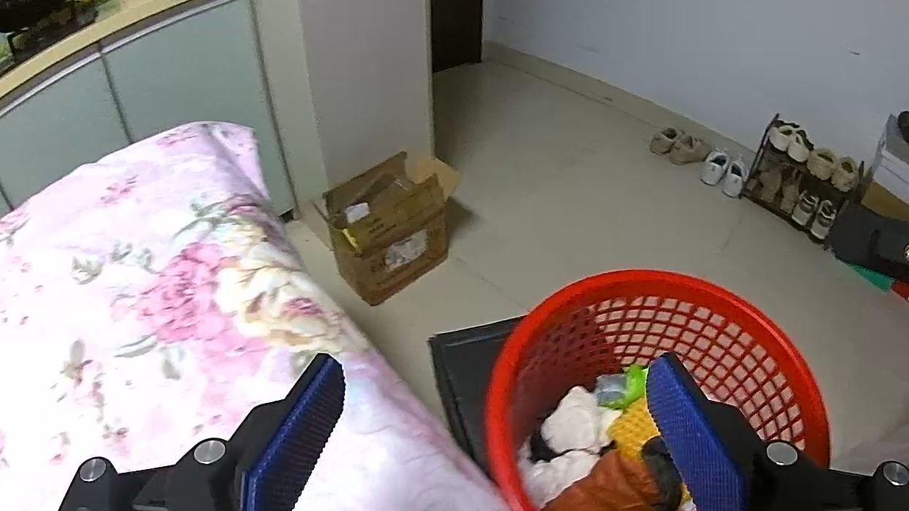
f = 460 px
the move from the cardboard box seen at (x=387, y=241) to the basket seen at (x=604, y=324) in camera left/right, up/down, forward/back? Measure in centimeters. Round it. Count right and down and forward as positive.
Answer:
31, 6, -71
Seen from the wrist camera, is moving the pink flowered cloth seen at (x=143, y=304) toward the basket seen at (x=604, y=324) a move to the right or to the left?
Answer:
right
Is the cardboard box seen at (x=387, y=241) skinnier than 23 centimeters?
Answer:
no
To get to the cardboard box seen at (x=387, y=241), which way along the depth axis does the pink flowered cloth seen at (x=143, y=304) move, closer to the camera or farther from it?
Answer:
farther
